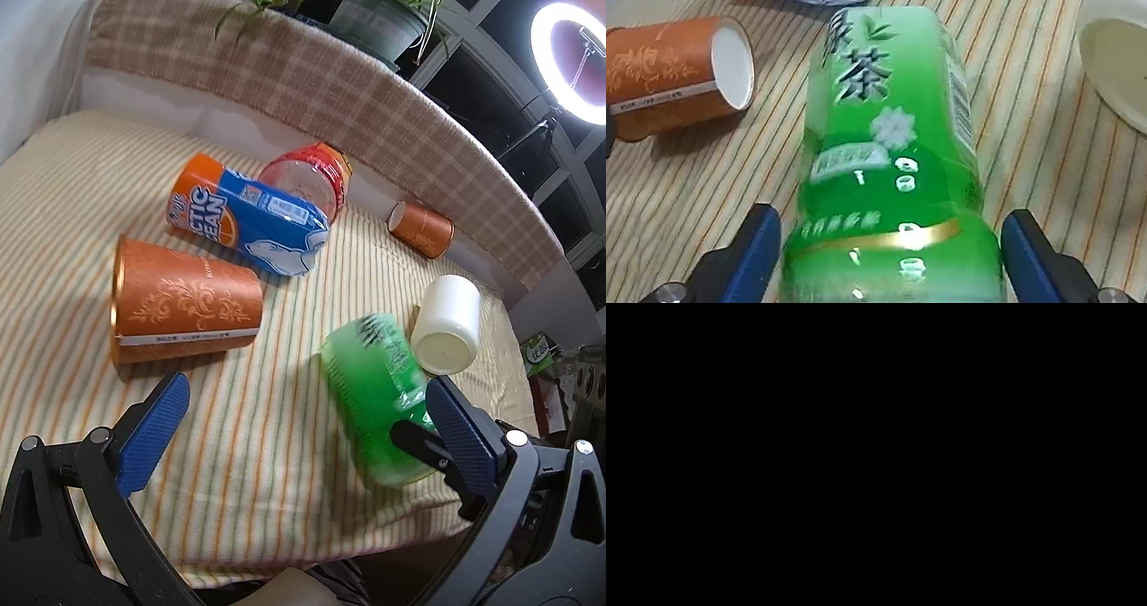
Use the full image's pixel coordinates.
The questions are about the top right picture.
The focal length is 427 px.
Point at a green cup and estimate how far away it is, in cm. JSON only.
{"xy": [889, 194], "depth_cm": 10.0}
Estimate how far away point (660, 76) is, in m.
0.196
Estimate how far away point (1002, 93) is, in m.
0.185
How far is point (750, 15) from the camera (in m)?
0.284
